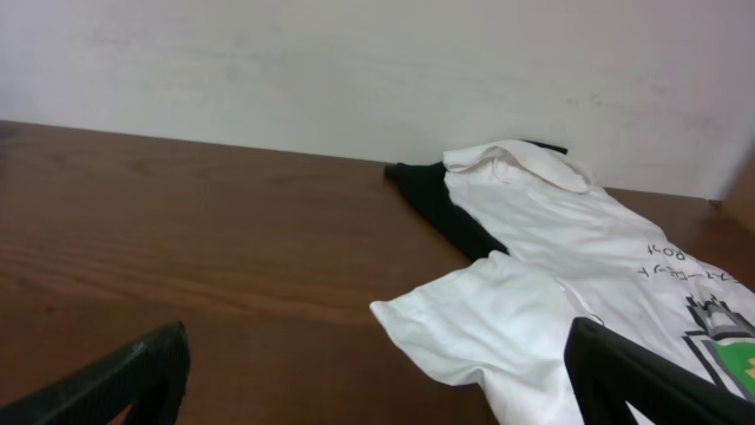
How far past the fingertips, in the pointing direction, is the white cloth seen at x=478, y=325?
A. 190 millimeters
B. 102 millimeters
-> A. 190 millimeters
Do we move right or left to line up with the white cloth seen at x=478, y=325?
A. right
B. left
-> A. right
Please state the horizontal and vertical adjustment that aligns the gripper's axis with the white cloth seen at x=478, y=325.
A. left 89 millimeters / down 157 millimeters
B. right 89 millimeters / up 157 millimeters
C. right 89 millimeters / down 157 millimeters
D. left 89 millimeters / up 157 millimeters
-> C. right 89 millimeters / down 157 millimeters
